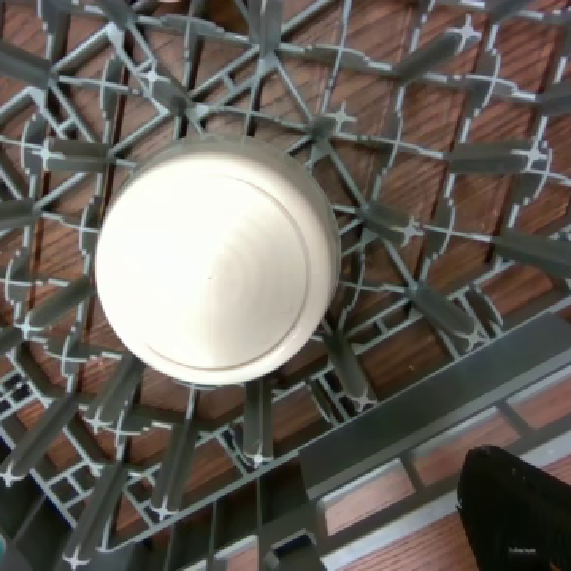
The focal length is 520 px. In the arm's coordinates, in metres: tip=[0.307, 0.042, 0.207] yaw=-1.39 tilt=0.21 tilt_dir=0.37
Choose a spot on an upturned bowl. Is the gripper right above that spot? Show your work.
Upturned bowl: pixel (216, 262)
Where the gripper would land: (232, 308)
Gap right in the image ≈ -0.006 m
Gap up in the image ≈ 0.019 m
Image right, in the arm's axes = (cos(yaw), sin(yaw)) = (cos(-1.39), sin(-1.39)) = (0.180, -0.984)
Image up, in the arm's axes = (-sin(yaw), cos(yaw)) = (0.984, 0.180)
Move = gap right · image right + gap up · image up = -0.006 · (0.180, -0.984) + 0.019 · (0.984, 0.180) = (0.018, 0.009) m
Target = tip + move = (0.307, 0.042) + (0.018, 0.009) = (0.325, 0.051) m
Distance to move = √(0.018² + 0.009²) = 0.02012 m
Lined up (within 0.02 m)? 0.02012 ≥ 0.02, so no
